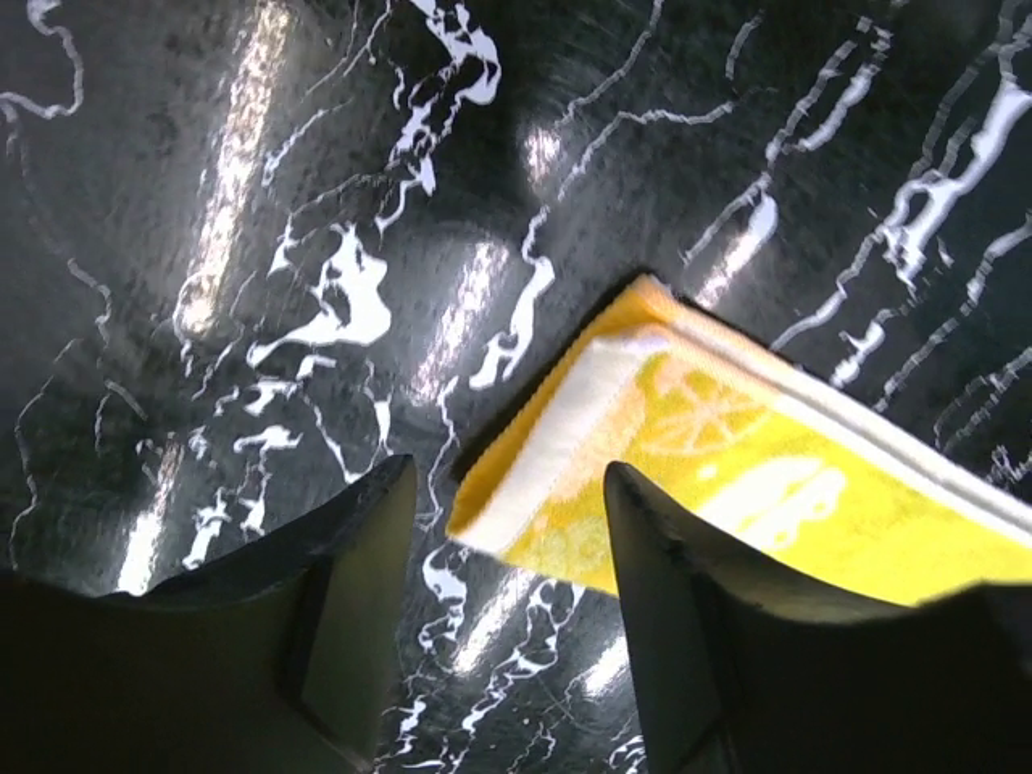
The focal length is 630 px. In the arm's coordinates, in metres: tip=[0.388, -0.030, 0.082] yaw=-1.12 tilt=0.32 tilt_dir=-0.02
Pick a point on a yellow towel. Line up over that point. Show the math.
Yellow towel: pixel (753, 444)
Going straight down, the gripper lands at: (480, 331)
Gap right in the picture: about 0.104 m
Gap up in the picture: about -0.051 m
Picture right, in the arm's axes = (cos(yaw), sin(yaw)) = (cos(-1.12), sin(-1.12)) = (0.436, -0.900)
Picture up, in the arm's axes = (-sin(yaw), cos(yaw)) = (0.900, 0.436)
Move = gap right * picture right + gap up * picture up = 0.104 * (0.436, -0.900) + (-0.051) * (0.900, 0.436) = (-0.001, -0.116) m
New position = tip + move = (0.388, -0.030) + (-0.001, -0.116) = (0.387, -0.146) m
Length of the move = sqrt((-0.001)^2 + (-0.116)^2) = 0.116 m
Lined up to begin with (within 0.02 m)? 0.116 >= 0.02, so no
